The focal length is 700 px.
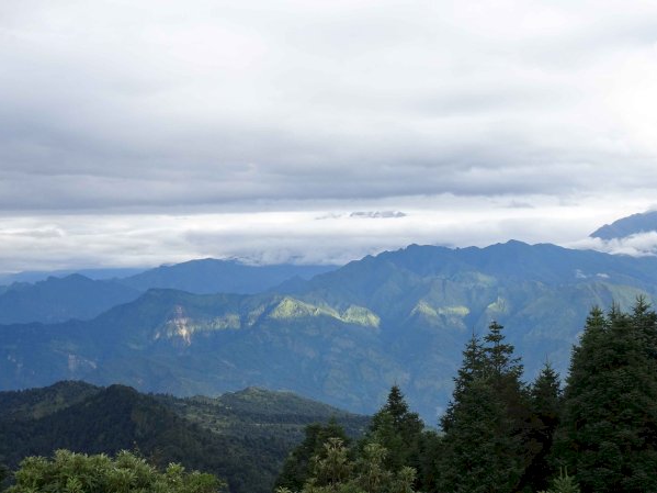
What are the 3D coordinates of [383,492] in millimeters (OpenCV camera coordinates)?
(3808, 17023, 48238)

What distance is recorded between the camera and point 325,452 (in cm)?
6851

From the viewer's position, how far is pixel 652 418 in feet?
172

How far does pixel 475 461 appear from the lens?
55.7 m

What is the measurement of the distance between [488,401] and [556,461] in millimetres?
7034

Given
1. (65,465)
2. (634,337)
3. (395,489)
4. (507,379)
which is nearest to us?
(65,465)

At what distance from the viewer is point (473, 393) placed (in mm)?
57641

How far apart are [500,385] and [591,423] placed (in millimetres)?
15857

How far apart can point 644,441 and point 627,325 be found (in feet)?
29.5

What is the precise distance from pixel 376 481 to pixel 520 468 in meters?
16.1

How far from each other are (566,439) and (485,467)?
6.73m

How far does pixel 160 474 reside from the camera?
122 feet

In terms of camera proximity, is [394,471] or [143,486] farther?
[394,471]

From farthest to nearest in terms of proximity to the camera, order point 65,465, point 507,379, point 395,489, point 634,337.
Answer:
1. point 507,379
2. point 634,337
3. point 395,489
4. point 65,465

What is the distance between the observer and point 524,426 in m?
63.2

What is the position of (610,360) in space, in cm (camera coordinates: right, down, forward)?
(2212, 894, 5451)

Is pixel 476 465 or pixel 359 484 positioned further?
pixel 476 465

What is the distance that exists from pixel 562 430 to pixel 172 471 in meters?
33.0

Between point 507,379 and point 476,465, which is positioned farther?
point 507,379

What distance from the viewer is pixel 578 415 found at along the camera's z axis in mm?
54860

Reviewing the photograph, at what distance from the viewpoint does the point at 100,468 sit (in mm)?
34767

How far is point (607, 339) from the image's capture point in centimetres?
5469

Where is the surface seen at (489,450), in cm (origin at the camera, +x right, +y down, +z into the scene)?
(1287, 1627, 5548)
